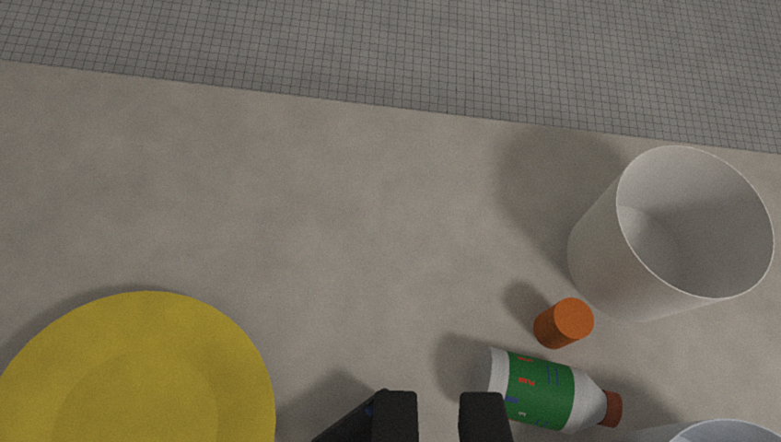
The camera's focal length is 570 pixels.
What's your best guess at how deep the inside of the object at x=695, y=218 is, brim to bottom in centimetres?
11 cm
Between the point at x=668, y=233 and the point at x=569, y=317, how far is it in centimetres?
18 cm
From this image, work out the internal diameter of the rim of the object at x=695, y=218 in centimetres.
14 cm
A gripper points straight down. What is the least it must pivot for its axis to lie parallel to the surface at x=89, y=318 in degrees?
70 deg
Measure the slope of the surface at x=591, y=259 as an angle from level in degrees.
86 deg
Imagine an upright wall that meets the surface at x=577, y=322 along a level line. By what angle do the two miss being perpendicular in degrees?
0 deg
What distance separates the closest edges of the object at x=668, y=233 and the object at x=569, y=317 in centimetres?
3 cm
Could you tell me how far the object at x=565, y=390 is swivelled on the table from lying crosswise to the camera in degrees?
12 deg
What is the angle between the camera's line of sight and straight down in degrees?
24 deg
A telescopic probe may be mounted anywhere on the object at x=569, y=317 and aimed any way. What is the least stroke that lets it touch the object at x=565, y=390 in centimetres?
2 cm
